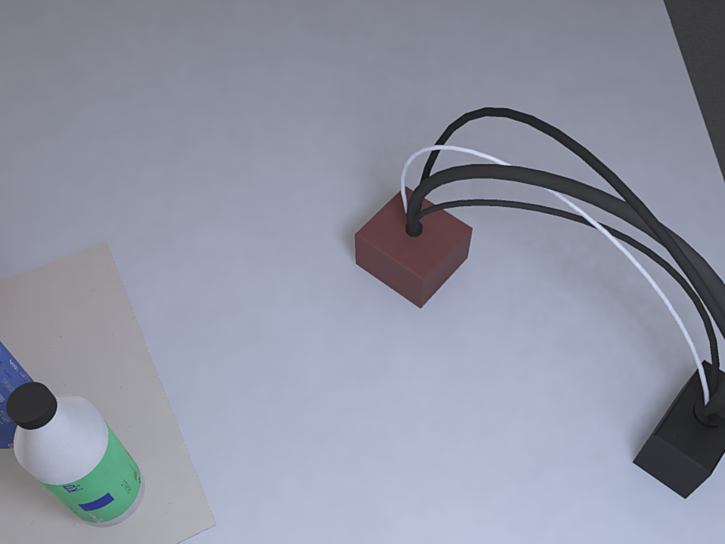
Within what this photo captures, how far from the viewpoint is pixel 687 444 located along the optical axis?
645mm

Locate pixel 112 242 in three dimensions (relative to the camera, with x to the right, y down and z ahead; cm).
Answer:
(-27.0, -3.2, 84.8)

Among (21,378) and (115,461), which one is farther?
(21,378)

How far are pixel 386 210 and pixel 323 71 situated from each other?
0.928 ft

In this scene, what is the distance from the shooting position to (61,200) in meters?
0.881

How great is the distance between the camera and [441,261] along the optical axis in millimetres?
763

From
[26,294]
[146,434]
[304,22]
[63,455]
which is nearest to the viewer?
[63,455]

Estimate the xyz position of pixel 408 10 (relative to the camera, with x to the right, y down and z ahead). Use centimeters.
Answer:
(6.1, -35.1, 105.3)

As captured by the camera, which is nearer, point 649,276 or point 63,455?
point 63,455

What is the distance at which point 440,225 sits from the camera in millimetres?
784

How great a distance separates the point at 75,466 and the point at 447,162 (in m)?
0.527

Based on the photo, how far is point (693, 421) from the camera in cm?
65.6

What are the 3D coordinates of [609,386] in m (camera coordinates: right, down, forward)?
(0.235, 0.109, 0.747)

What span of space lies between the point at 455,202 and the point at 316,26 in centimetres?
45.9

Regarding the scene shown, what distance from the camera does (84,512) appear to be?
64.1 cm

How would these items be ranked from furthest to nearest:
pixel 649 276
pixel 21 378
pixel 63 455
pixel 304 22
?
pixel 304 22 → pixel 21 378 → pixel 649 276 → pixel 63 455

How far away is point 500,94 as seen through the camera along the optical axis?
96.4cm

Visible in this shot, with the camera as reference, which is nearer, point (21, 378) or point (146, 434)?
point (21, 378)

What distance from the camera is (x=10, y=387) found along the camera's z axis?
660mm

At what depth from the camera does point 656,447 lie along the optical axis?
0.659 m

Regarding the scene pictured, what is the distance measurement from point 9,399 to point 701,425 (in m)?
0.540

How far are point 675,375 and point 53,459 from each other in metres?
0.557

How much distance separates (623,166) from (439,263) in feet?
0.937
